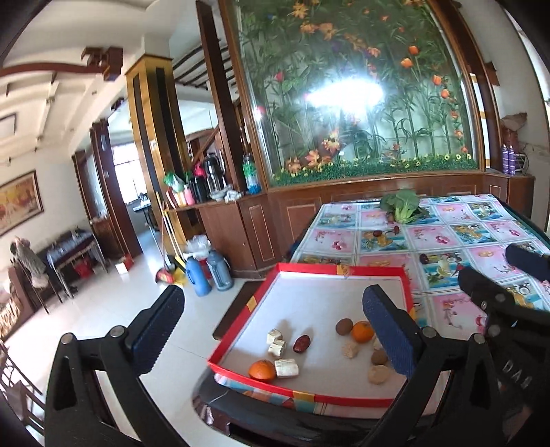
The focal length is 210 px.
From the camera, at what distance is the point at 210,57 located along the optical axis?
1.323 metres

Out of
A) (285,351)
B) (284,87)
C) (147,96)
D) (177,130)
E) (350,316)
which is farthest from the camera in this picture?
(177,130)

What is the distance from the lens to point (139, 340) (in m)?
0.060

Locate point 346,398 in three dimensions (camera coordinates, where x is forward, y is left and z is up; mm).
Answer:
(155, -76, -177)

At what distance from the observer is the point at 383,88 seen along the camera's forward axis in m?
1.110

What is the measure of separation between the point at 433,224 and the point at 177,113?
2460 millimetres

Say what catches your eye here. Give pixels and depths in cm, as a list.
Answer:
- red-rimmed tray [240,319]: 30.8 cm
- patterned tablecloth [443,237]: 42.3 cm
- kiwi [343,326]: 26.0 cm
- orange [262,370]: 20.7 cm
- pale cut chunk [286,368]: 21.3 cm
- red date [301,343]: 25.3 cm

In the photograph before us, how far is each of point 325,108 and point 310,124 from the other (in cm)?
17.2

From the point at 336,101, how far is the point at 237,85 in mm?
781

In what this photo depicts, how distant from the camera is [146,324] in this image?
0.069m

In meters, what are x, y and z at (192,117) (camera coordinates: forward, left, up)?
(4.888, 2.175, 2.952)

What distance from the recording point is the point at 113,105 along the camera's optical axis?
206.9 centimetres

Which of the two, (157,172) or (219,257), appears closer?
(219,257)

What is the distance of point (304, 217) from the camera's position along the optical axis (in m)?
1.597

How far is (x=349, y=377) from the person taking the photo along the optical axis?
0.197 meters

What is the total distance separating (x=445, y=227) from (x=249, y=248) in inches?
56.57

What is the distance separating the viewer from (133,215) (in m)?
3.659
